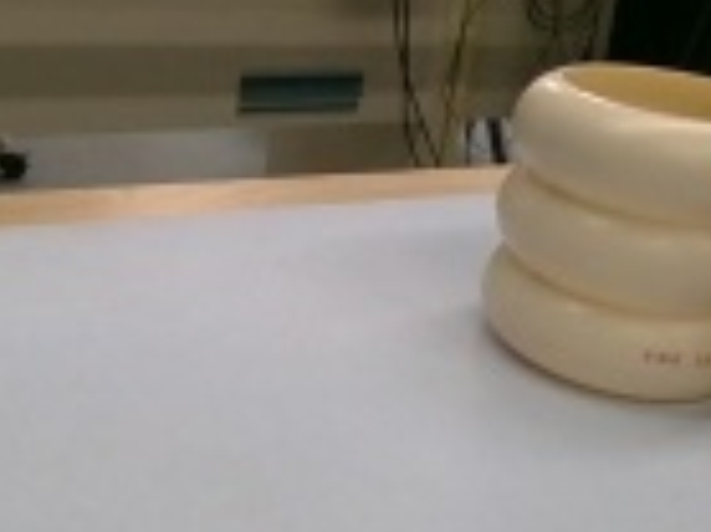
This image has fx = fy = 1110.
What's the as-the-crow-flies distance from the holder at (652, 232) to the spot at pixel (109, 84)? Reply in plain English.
~130.9 centimeters

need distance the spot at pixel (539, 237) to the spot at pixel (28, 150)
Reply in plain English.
Somewhere around 204.5 centimeters.

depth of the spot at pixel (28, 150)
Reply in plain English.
Somewhere near 227.6 centimeters.

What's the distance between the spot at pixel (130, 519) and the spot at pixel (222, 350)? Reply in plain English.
Around 10.4 centimeters, point to point.

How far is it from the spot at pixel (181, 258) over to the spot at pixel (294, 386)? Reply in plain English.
Best guess: 11.1 centimeters.

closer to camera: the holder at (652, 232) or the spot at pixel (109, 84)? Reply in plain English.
The holder at (652, 232) is the nearer one.

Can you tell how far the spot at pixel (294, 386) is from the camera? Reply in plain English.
Approximately 37.3 centimeters.

